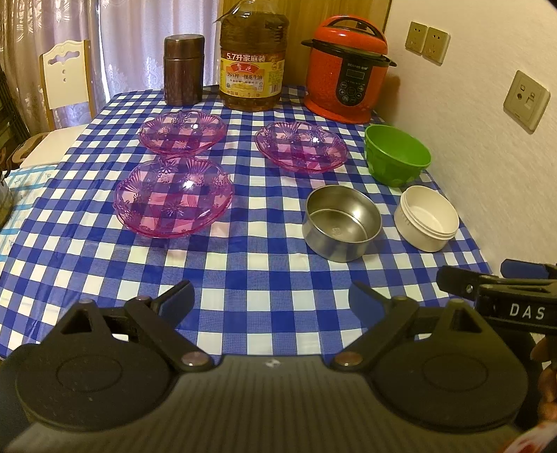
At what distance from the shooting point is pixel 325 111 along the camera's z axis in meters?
0.65

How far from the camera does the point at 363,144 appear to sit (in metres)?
0.59

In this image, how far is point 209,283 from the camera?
1.020ft

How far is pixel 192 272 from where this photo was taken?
317mm

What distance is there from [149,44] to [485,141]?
1728mm

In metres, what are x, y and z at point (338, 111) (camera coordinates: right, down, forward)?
(0.160, -0.302, 0.635)

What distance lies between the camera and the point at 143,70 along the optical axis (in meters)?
1.28

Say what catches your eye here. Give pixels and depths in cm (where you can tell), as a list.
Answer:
- red pressure cooker (347, 73): 53.6 cm
- brown canister (183, 70): 56.2 cm
- steel bowl (341, 222): 39.9 cm
- chair (65, 75)
- green bowl (397, 155)
- white bowl (426, 217)

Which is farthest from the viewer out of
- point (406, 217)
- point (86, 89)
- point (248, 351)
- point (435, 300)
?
point (86, 89)

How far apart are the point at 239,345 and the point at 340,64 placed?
609mm

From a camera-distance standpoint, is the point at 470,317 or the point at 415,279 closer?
the point at 470,317

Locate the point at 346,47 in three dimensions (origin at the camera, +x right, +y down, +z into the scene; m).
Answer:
(0.168, -0.428, 0.507)

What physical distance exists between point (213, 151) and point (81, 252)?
313 millimetres

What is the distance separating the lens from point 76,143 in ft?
1.52

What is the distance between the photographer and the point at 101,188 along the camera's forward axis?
38.8 centimetres

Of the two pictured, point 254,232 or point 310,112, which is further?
point 310,112

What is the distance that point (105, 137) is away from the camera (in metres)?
0.49

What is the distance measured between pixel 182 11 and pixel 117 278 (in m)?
1.58
